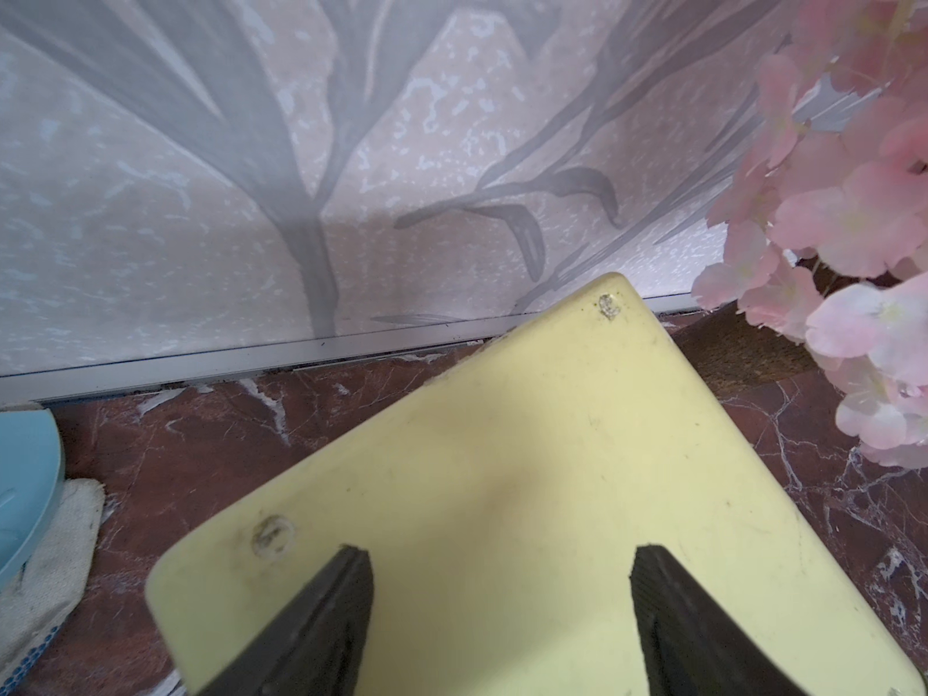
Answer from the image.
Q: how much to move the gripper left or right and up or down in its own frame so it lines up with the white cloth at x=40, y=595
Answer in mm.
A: Go 278 mm to the left and 144 mm down.
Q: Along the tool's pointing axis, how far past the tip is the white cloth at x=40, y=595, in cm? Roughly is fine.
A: Still 8 cm.
